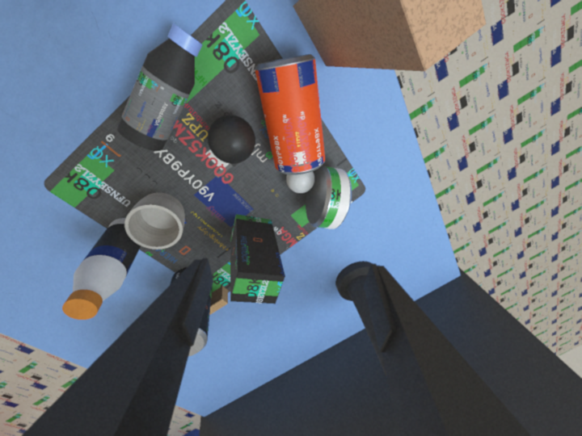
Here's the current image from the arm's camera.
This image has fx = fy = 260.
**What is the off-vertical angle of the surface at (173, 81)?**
70 degrees

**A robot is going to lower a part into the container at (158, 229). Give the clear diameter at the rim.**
6 cm

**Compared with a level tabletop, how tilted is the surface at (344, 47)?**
90 degrees

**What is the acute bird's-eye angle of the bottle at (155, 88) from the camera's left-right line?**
54 degrees

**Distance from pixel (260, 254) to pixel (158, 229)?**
17 cm

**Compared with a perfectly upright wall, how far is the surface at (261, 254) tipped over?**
0 degrees

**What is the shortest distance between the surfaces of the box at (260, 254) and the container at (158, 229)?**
7 cm

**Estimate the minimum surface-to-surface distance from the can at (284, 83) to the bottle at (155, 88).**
6 cm

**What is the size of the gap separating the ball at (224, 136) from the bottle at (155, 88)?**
3 cm

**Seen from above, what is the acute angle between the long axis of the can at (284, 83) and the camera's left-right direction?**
80 degrees

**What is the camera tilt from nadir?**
32 degrees

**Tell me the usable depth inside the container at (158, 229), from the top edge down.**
4 cm

